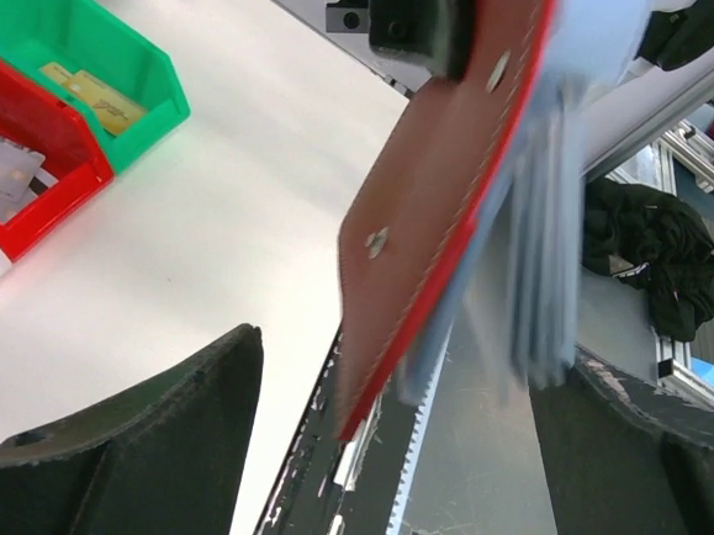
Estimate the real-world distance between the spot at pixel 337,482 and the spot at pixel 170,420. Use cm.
44.7 cm.

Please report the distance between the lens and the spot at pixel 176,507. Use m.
0.092 m.

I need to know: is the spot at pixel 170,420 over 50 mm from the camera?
Yes.

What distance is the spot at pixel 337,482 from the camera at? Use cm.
50.1 cm.

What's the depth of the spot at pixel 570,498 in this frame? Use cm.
10.1 cm.

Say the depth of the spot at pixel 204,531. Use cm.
10.3 cm.

